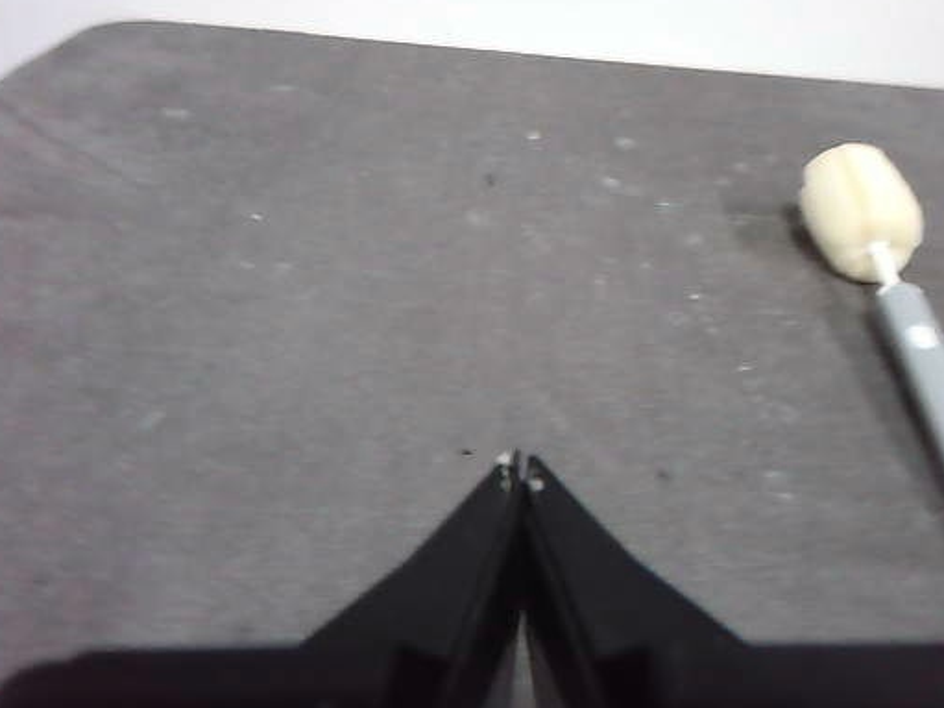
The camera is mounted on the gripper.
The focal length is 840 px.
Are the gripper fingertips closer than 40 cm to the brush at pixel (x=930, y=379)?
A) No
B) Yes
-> B
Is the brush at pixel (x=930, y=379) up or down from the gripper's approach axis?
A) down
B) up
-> A
